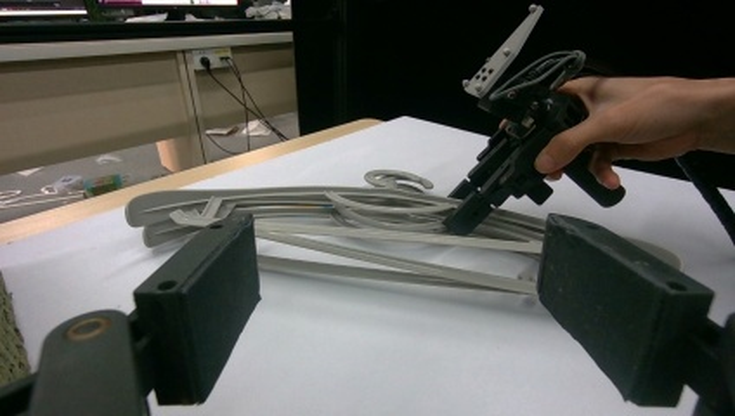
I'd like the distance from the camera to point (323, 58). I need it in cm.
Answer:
146.8 cm.
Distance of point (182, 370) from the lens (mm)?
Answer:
69 mm.
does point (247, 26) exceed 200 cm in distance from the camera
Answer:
No.
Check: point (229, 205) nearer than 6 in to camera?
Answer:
No.
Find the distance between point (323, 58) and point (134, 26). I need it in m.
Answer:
0.646 m.
